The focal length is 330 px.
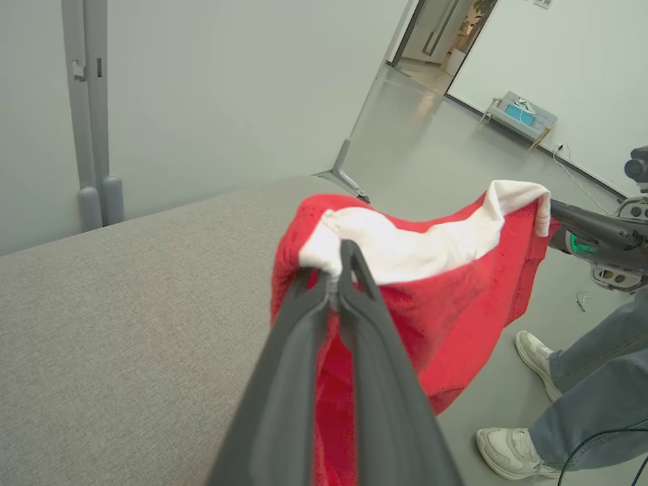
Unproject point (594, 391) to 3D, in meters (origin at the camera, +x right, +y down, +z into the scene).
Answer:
(0.569, 0.314, 0.684)

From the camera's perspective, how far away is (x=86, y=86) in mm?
552

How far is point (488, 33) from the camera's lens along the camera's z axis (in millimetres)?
2909

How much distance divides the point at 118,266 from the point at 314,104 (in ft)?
2.649

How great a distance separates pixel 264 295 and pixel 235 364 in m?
0.109

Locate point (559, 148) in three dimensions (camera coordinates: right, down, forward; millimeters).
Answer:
(2150, -858, 2948)

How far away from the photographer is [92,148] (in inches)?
24.71

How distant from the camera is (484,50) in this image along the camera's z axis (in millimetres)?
2979

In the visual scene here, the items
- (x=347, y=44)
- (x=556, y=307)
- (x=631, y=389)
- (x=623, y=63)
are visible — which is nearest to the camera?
(x=631, y=389)

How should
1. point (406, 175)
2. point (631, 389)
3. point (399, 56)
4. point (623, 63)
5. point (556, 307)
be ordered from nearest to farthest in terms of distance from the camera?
point (631, 389)
point (556, 307)
point (406, 175)
point (623, 63)
point (399, 56)

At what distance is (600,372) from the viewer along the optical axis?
0.678 m

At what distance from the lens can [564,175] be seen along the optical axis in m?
2.882

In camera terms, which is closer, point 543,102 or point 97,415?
point 97,415

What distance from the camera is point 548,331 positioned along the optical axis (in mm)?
1200

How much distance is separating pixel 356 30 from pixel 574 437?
3.809 ft

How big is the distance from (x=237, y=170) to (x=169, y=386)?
74.9 cm

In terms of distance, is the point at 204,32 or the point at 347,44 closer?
the point at 204,32

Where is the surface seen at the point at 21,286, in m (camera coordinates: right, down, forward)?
(-0.338, 0.049, 0.353)

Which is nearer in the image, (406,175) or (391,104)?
(406,175)

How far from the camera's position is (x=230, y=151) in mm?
908

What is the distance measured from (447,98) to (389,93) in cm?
84.3

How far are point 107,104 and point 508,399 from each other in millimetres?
1205

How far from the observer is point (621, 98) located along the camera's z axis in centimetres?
256.1
